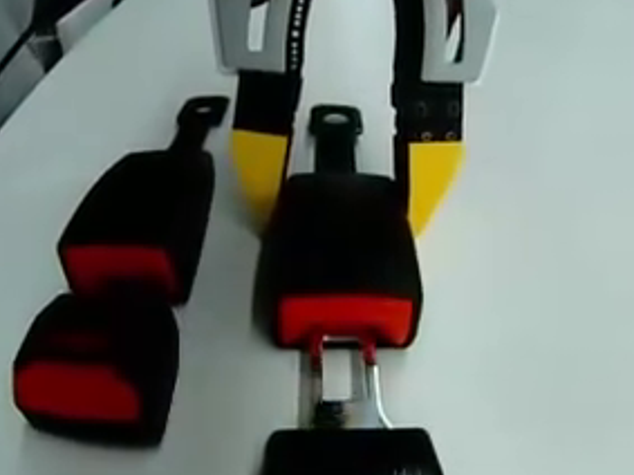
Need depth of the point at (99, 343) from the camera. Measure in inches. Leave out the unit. 5
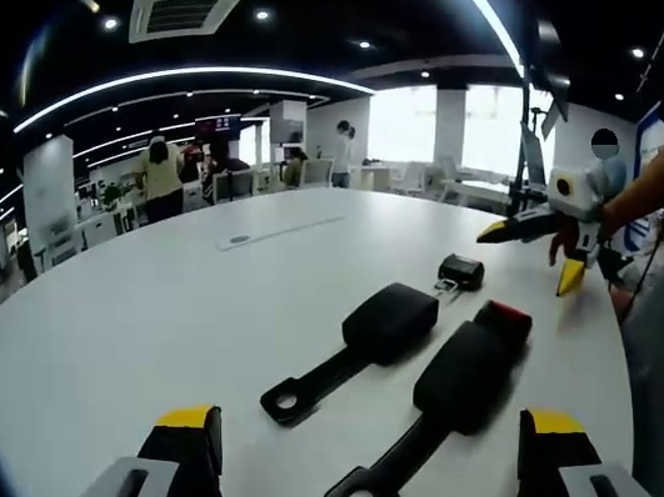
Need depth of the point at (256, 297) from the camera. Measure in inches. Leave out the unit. 11
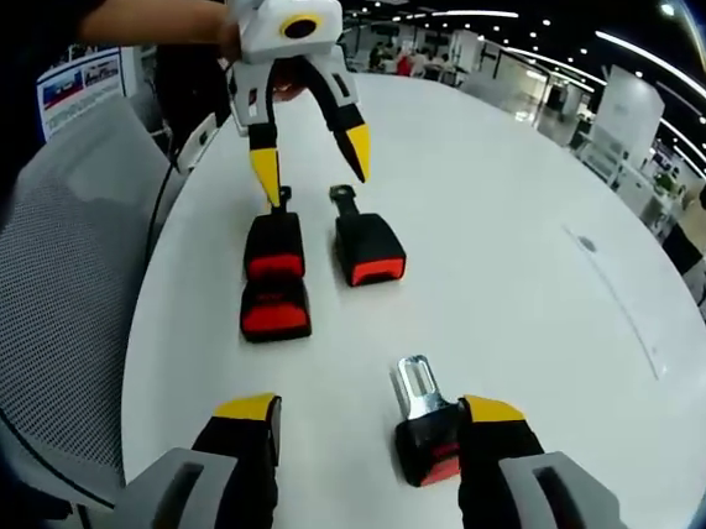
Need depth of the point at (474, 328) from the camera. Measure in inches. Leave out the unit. 8
